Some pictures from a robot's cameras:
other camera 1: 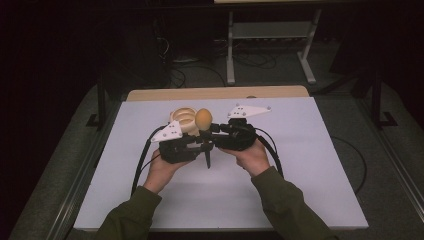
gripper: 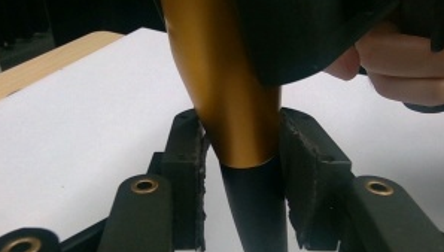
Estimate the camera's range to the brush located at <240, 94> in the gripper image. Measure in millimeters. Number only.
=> 78
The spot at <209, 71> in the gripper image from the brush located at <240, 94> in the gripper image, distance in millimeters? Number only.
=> 15
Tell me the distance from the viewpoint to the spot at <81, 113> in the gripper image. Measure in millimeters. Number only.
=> 354
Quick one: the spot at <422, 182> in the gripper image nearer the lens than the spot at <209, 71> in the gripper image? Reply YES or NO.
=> NO
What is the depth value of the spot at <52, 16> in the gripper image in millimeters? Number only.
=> 1412
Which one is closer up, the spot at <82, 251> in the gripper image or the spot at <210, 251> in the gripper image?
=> spot at <82, 251> in the gripper image
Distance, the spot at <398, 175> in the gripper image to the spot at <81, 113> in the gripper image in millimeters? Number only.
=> 335
